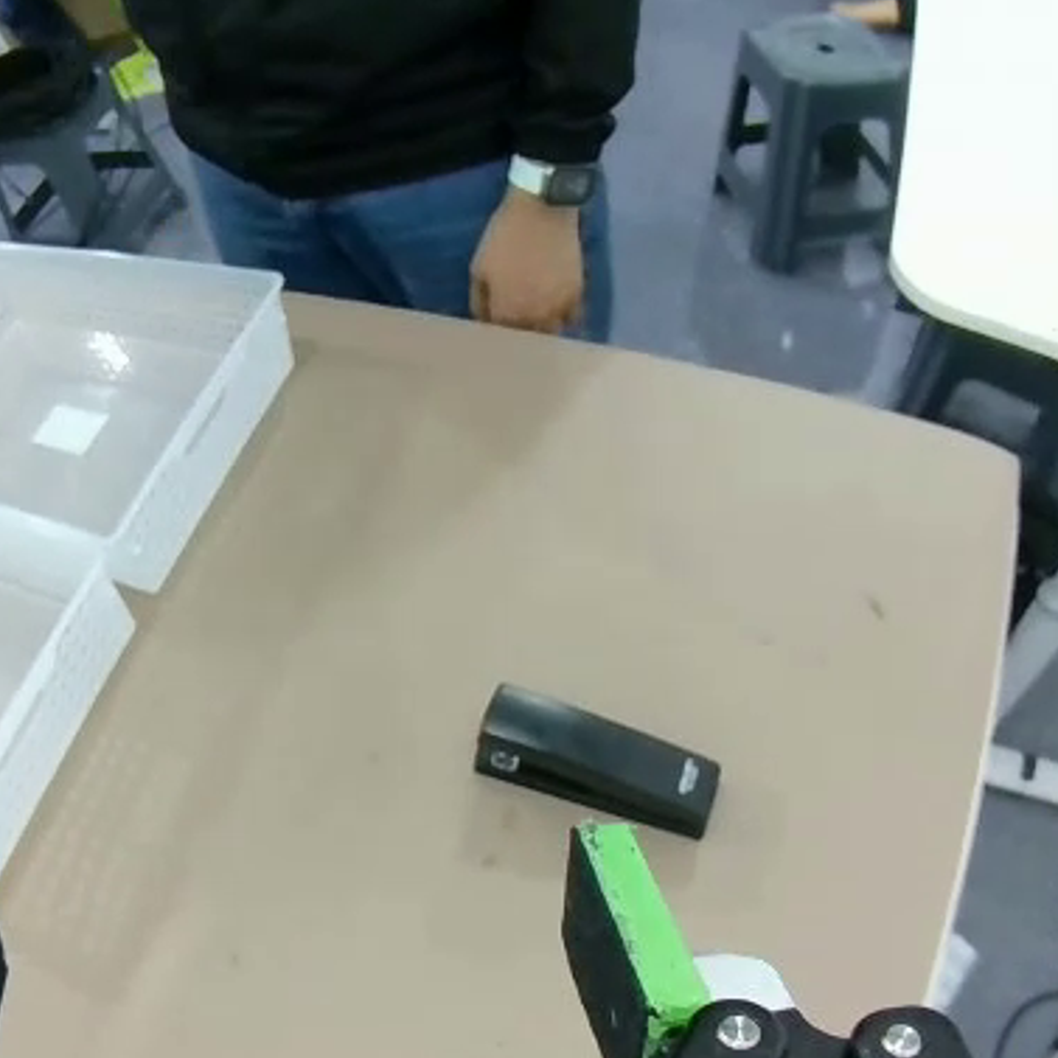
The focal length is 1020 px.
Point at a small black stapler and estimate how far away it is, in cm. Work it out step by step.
Pixel: (551, 747)
Opposite edges: (484, 726), (714, 799)
Span in the image = √((714 - 484)² + (799 - 726)²) = 241 px
Actual span ≈ 11.1 cm
Distance = focal length · actual span / span in the image = 1020 · 11.1 / 241 = 47.0 cm
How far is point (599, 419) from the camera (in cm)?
59.8
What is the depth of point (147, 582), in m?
0.590
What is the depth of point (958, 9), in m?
0.764
